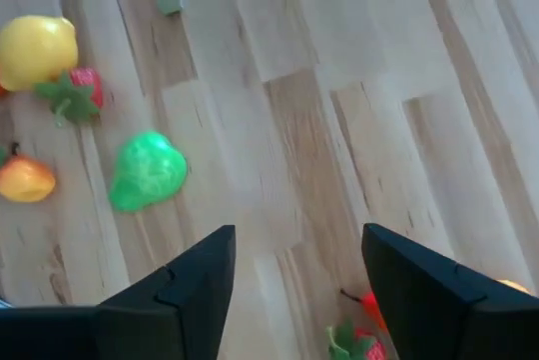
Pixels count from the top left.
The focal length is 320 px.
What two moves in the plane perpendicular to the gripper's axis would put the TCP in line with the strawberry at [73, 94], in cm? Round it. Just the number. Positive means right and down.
-14, -3
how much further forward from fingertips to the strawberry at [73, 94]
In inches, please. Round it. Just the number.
5
